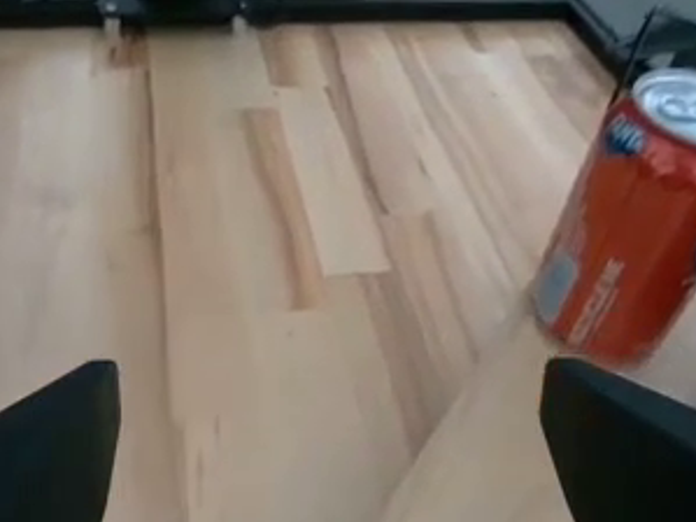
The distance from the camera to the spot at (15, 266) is 42.0 centimeters.
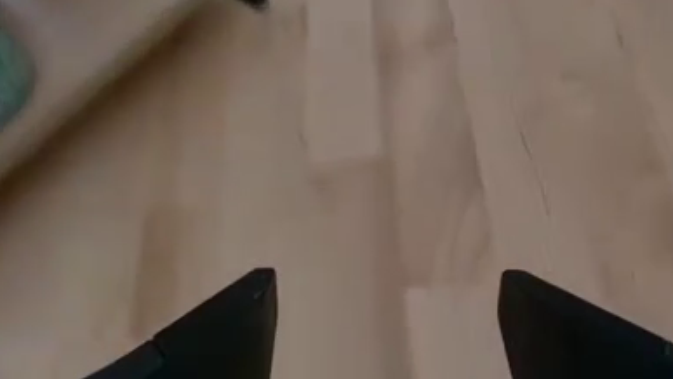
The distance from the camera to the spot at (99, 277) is 30.4 centimeters.
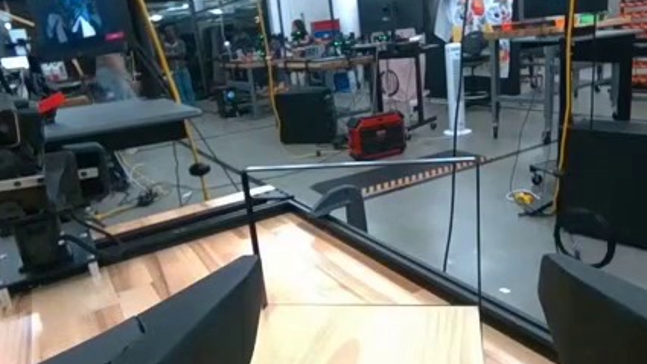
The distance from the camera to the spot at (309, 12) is 548.9 centimeters.
